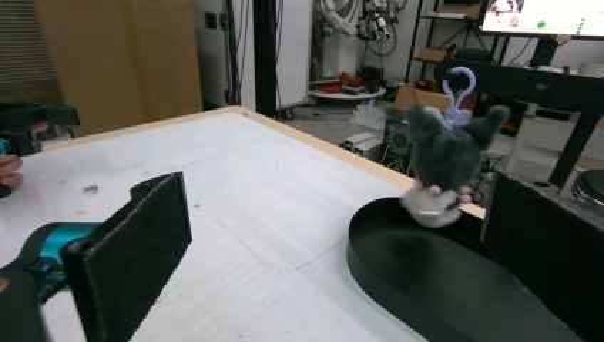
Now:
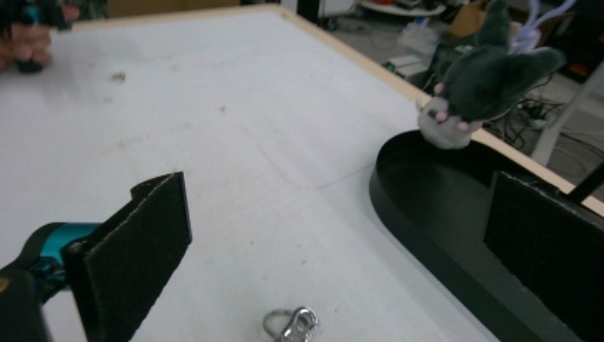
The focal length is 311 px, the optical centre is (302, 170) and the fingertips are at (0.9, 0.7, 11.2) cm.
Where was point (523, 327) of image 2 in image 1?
out of view
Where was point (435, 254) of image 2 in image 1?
[422, 316]
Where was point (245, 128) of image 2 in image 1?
[221, 221]
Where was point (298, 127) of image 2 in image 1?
[271, 212]
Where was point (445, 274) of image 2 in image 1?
[436, 335]
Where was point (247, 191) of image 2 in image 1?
[229, 283]
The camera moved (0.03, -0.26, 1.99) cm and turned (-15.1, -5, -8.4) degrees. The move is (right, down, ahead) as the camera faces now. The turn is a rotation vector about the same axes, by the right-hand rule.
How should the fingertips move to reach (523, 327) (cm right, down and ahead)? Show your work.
Same point in image 1: out of view, so can't triangulate
Depth by eye ~ 19.3 cm
Right of the camera ~ 13.9 cm
Down from the camera ~ 9.9 cm
Offset = (right, down, depth) - fingertips = (13.9, 9.9, 19.3) - (0.9, 0.7, 11.2) = (13.0, 9.2, 8.1) cm
Would the fingertips close on that exact spot? no
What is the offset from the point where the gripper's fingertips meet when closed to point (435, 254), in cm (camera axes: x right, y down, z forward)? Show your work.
Same point in image 1: (422, 316)
Lens distortion: small
Without the rotation = (422, 316) rotated by (15.1, 5, 8.4) degrees = (426, 245)
Disparity in x = 426 - 435 = -9 px, too small to triangulate
Depth by eye ~ 23.4 cm
Right of the camera = (x - centre x) * depth / focal length = (435 - 302) * 23.4 / 311 = 10.0 cm
Down from the camera = (y - centre y) * depth / focal length = (254 - 170) * 23.4 / 311 = 6.3 cm
Offset = (right, down, depth) - fingertips = (10.0, 6.3, 23.4) - (0.9, 0.7, 11.2) = (9.1, 5.6, 12.2) cm
Would the fingertips close on that exact spot? no
